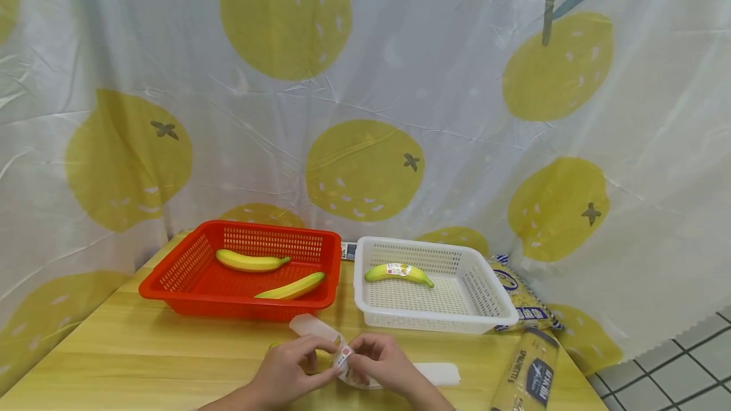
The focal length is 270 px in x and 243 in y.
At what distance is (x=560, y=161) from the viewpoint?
0.727m

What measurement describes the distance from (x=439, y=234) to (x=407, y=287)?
22.9 cm

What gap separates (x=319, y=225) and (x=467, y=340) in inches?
19.95

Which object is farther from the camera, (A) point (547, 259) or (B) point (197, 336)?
(A) point (547, 259)

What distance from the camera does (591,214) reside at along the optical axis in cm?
61.8

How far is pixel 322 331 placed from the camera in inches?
18.85

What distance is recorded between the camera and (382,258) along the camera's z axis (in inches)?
30.12

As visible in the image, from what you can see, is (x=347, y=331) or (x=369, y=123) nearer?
(x=347, y=331)

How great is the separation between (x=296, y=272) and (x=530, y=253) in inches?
26.14

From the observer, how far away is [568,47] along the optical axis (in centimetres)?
59.1

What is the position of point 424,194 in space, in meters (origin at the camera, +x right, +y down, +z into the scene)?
(0.173, -0.036, 0.782)

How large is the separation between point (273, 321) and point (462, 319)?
39.8 cm

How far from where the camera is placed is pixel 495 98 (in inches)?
25.28

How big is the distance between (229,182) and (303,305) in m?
0.433

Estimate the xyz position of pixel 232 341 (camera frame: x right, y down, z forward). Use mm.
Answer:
(-251, 284, 517)

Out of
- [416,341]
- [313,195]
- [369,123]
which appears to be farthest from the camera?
[313,195]

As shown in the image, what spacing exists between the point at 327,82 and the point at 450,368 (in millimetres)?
713

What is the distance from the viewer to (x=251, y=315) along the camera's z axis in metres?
0.541

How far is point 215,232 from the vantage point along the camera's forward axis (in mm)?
701

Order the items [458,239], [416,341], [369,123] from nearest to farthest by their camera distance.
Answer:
[416,341]
[369,123]
[458,239]

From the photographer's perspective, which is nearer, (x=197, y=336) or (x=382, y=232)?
(x=197, y=336)

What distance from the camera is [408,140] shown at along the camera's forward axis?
69.5 centimetres

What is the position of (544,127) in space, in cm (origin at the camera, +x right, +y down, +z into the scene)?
(45.6, -21.9, 67.4)
